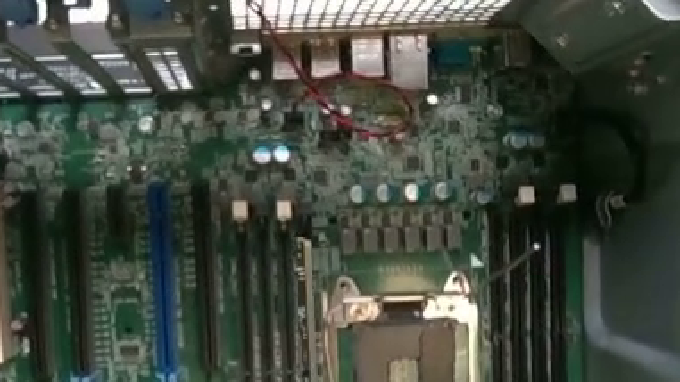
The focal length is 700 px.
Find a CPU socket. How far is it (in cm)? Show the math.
Pixel: (409, 345)
Opposite edges: (333, 379), (478, 374)
Size in pixels = sqrt((478 - 333)^2 + (379 - 374)^2) = 145 px
Physical size ≈ 7.2 cm
Depth = focal length * physical size / size in pixels = 700 * 7.2 / 145 = 34.8 cm
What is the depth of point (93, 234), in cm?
34.3
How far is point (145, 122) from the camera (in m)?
0.340
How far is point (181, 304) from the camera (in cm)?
34.7
